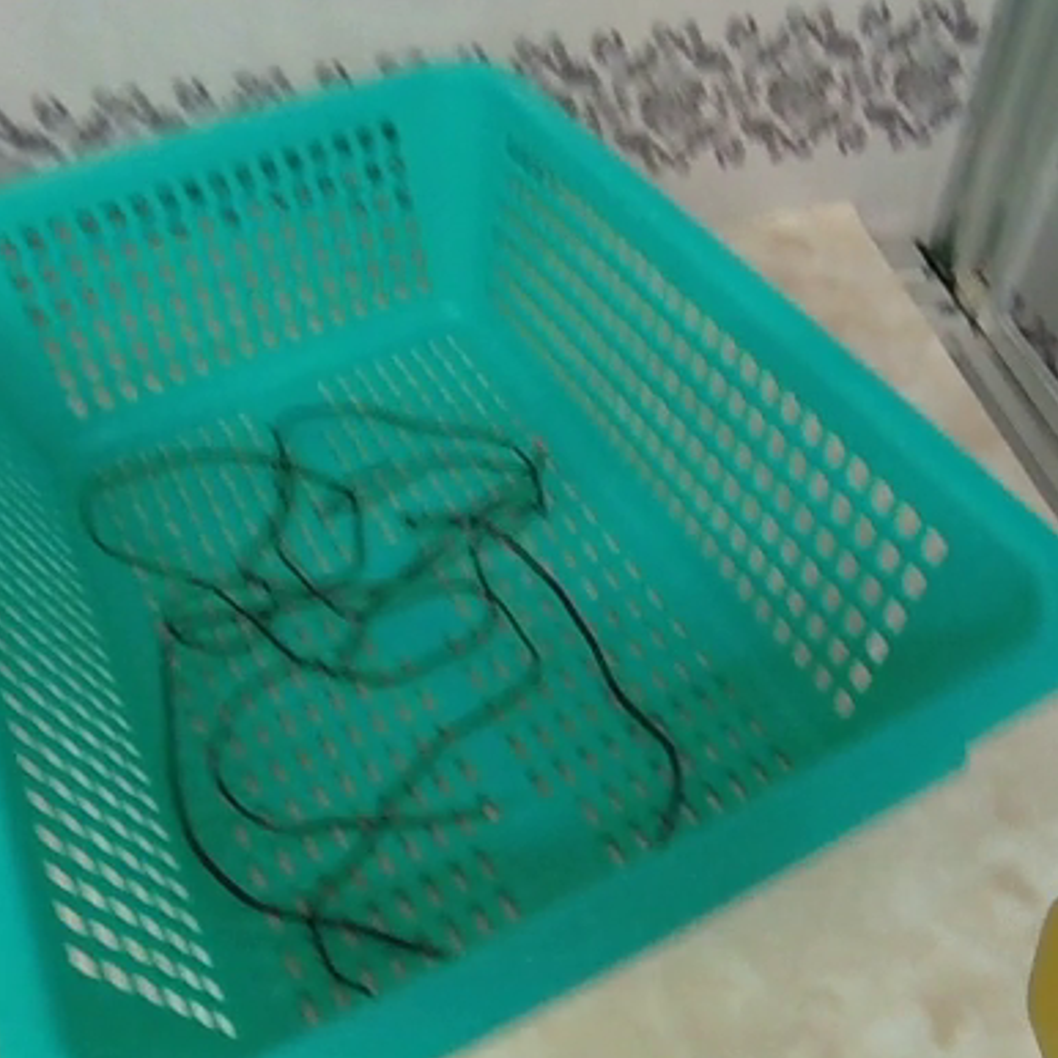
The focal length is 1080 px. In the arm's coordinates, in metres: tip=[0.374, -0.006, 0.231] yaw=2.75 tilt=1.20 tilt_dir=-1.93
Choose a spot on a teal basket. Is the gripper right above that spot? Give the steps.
Teal basket: pixel (404, 286)
Where the gripper would land: below the image
Error right in the image ≈ -0.054 m
Error up in the image ≈ 0.378 m
Image right, in the arm's axes = (cos(yaw), sin(yaw)) = (cos(2.75), sin(2.75)) = (-0.924, 0.382)
Image up, in the arm's axes = (-sin(yaw), cos(yaw)) = (-0.382, -0.924)
Move = error right × image right + error up × image up = -0.054 × (-0.924, 0.382) + 0.378 × (-0.382, -0.924) = (-0.095, -0.370) m
Target = tip + move = (0.374, -0.006) + (-0.095, -0.370) = (0.279, -0.376) m
Length of the move = √((-0.095)² + (-0.370)²) = 0.382 m
Lined up (within 0.02 m)? 0.382 ≥ 0.02, so no
